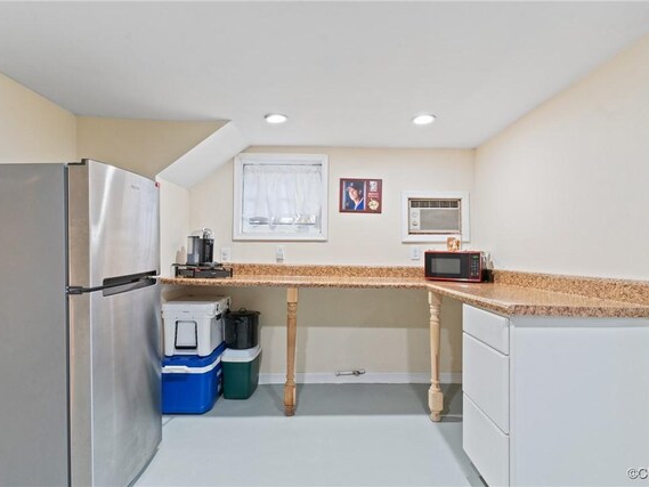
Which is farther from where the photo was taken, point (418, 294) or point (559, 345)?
point (418, 294)

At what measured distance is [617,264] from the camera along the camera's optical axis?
155 cm

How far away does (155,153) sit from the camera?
2.51 meters

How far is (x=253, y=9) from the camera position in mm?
1313

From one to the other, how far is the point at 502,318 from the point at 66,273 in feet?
5.75

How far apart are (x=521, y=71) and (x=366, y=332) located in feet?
7.18

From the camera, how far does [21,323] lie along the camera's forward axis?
1.42 meters

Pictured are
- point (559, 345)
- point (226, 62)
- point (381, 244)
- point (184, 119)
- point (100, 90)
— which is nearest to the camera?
point (559, 345)

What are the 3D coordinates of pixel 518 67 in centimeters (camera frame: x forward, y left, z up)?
(168, -93, 84)

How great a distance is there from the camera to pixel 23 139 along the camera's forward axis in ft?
6.55

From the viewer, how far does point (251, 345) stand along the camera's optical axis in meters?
2.77

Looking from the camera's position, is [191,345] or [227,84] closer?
[227,84]

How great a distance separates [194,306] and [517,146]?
2.47 meters

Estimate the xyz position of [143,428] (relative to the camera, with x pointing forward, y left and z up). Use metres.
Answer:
(1.81, 0.91, -0.93)

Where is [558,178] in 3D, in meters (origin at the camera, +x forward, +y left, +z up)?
(1.95, -1.30, 0.36)

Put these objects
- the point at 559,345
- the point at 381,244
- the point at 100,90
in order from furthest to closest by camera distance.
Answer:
the point at 381,244 > the point at 100,90 > the point at 559,345

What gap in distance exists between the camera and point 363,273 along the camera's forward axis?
303cm

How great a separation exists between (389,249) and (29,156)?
250 cm

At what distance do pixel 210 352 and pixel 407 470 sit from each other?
1.46 meters

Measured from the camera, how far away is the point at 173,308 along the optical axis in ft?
8.12

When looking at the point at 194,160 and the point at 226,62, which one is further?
the point at 194,160

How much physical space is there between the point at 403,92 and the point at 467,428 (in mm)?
1817

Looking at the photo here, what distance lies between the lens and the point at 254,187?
10.1 ft
